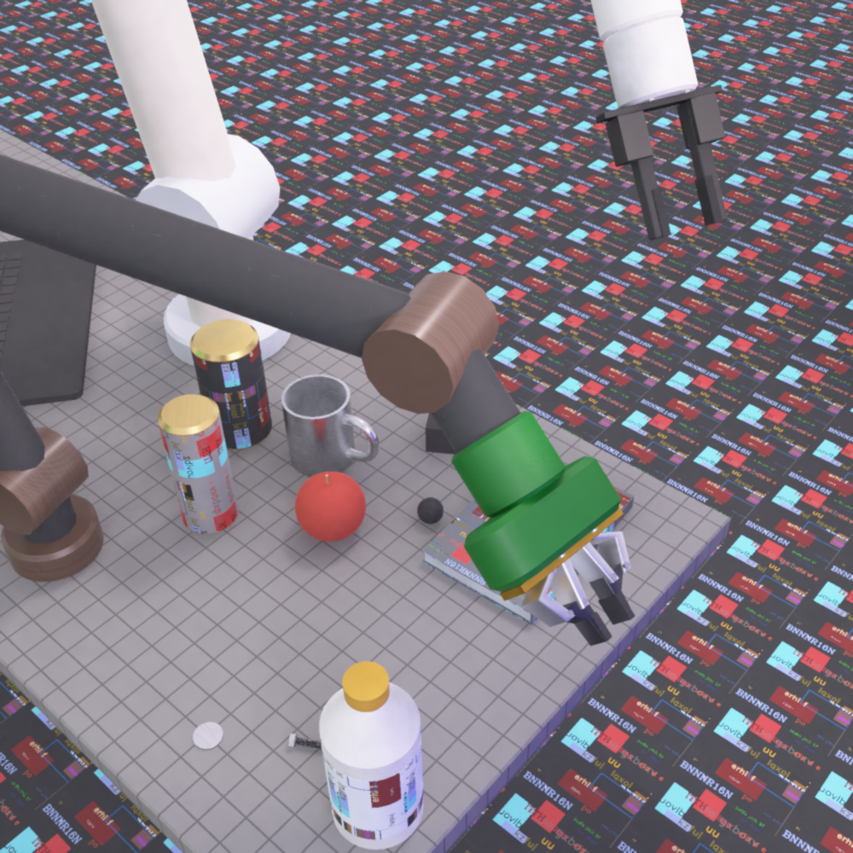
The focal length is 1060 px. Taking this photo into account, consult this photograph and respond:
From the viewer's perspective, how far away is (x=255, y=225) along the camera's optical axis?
1.116 meters

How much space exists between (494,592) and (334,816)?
0.240 metres

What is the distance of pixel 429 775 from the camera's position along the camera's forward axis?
808 mm

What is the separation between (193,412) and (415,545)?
9.30 inches

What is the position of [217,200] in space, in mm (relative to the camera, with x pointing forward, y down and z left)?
(1053, -224, 208)

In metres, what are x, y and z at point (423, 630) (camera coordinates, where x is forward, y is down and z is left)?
(0.909, 0.175, 0.003)

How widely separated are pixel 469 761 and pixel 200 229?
17.49 inches

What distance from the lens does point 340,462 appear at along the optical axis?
1045mm

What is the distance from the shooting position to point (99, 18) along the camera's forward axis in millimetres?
975

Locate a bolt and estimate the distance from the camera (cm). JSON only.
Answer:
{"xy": [303, 742], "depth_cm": 82.4}

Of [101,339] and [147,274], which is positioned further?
[101,339]

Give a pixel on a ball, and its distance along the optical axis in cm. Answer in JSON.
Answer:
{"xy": [430, 510], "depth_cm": 98.3}

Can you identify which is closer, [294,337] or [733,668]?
[294,337]

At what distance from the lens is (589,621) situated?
668 mm

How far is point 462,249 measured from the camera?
249.1 cm

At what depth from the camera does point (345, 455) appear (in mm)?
1045

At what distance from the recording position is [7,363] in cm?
117.4

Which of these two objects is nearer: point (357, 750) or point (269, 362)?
point (357, 750)

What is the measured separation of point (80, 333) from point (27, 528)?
1.206 ft
